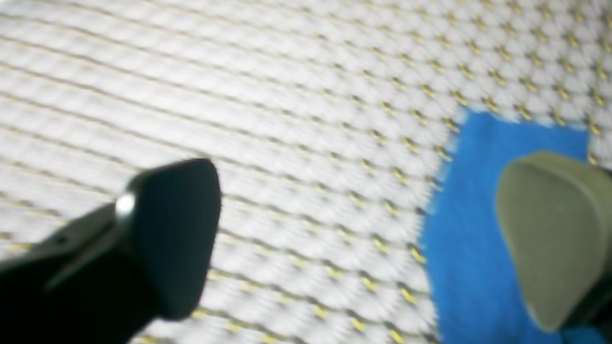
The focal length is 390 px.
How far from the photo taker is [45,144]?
1.177ft

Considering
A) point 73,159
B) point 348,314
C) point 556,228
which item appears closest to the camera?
point 556,228

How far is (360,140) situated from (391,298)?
0.120m

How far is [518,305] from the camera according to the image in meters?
0.219

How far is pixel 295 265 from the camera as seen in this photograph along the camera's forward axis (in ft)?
0.875

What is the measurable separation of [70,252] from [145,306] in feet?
0.059

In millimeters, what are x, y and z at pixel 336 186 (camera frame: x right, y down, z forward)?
(23, 11, 285)

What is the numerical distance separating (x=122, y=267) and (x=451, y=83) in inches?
11.28

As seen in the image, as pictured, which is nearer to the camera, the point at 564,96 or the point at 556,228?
the point at 556,228

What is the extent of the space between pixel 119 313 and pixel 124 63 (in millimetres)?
351

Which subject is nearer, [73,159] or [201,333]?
[201,333]

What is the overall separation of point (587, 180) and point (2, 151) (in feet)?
1.390

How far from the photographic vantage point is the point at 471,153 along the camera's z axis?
271 millimetres

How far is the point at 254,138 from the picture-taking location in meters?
0.319

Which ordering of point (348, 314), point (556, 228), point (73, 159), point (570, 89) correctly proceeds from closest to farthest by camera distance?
1. point (556, 228)
2. point (348, 314)
3. point (570, 89)
4. point (73, 159)

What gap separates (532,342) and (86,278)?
23.3 cm

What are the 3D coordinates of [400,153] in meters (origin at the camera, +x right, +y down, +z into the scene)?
(0.071, -0.013, 0.286)

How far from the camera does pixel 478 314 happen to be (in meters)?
0.222

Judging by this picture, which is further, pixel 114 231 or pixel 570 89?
pixel 570 89

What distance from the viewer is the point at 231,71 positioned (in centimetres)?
35.2

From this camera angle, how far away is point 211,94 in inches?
13.62

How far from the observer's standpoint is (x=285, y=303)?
0.845 ft

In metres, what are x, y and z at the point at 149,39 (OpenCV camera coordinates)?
(-0.136, -0.117, 0.388)
